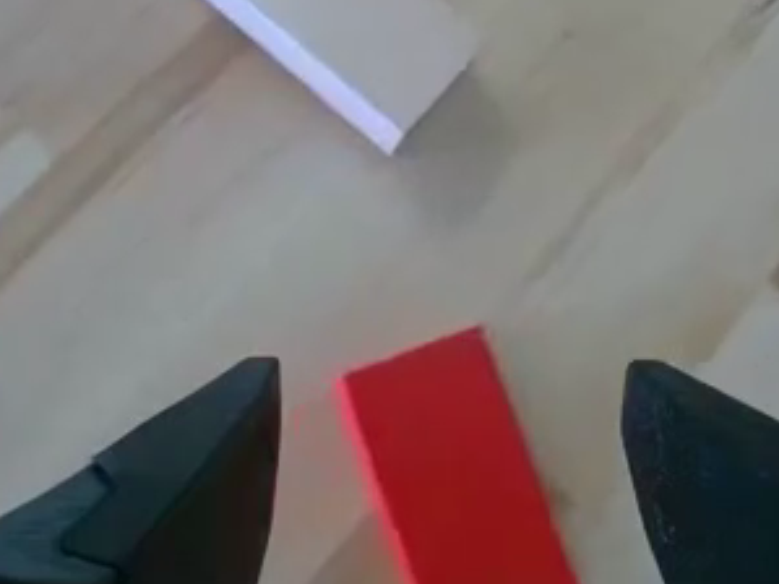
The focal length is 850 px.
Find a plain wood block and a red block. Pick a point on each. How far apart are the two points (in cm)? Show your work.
Plain wood block: pixel (326, 1), depth ≈ 17.4 cm
Red block: pixel (459, 504), depth ≈ 15.8 cm
Gap in the image plane ≈ 10.2 cm
Depth gap = 17.4 − 15.8 = 1.6 cm
Straight-line distance = √(gap in the image plane² + depth gap²) = √(10.2² + 1.6²) = 10.3 cm
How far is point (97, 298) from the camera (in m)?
0.168
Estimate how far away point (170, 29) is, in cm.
18.1
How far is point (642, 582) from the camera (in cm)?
17.8
